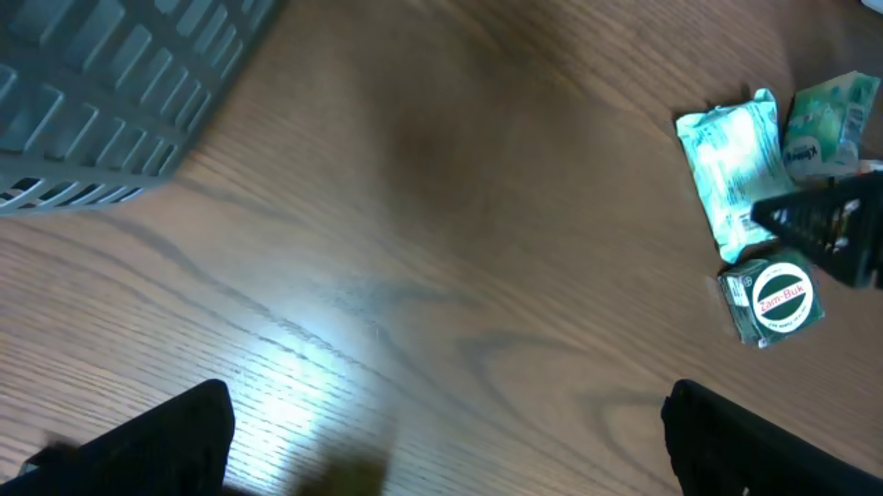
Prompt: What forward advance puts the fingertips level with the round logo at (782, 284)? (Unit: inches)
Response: approx. 9.3 in

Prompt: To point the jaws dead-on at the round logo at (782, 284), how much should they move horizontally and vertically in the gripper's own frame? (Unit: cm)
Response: right by 27.0 cm and down by 10.9 cm

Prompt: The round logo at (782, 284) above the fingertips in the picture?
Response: yes

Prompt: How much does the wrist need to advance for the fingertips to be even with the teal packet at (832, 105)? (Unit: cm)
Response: approx. 28.1 cm

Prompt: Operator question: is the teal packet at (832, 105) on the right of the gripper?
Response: yes

